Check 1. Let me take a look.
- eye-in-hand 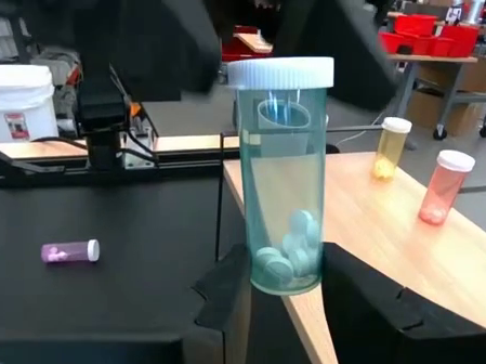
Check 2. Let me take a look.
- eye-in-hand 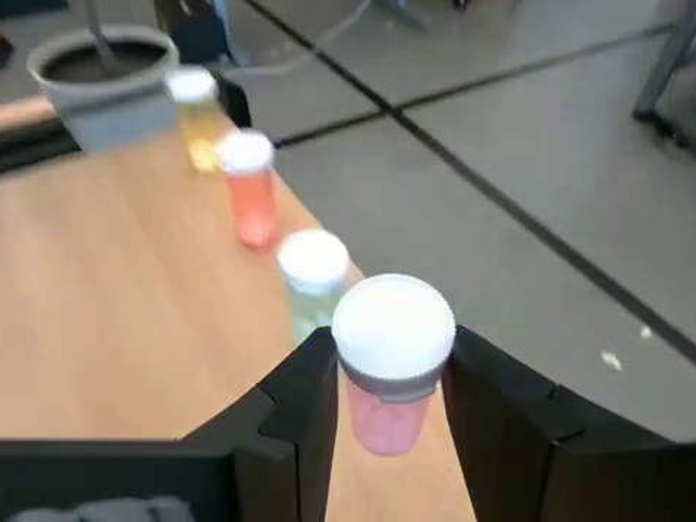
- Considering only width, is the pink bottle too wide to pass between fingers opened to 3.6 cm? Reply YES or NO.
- NO.
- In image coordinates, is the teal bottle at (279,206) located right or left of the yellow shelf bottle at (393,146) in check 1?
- Left.
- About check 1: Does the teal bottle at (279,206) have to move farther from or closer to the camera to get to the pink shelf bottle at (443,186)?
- Farther.
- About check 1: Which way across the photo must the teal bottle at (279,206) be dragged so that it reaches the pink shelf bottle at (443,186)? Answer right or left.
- Right.
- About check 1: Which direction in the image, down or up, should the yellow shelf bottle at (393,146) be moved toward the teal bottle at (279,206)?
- Down.
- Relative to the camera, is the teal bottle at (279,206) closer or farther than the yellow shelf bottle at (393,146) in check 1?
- Closer.
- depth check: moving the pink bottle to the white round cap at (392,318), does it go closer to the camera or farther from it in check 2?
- Closer.
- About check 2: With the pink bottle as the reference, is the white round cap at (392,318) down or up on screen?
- Down.
